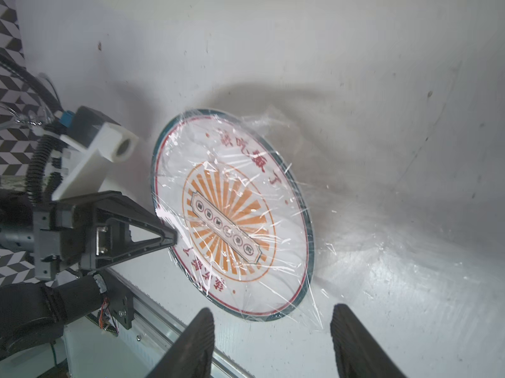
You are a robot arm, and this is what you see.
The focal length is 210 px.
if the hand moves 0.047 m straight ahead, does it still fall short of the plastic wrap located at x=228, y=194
yes
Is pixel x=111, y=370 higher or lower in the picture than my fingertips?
lower
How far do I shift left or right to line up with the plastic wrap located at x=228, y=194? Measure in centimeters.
2.2 cm to the left
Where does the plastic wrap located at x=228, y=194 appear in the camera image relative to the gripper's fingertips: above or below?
above
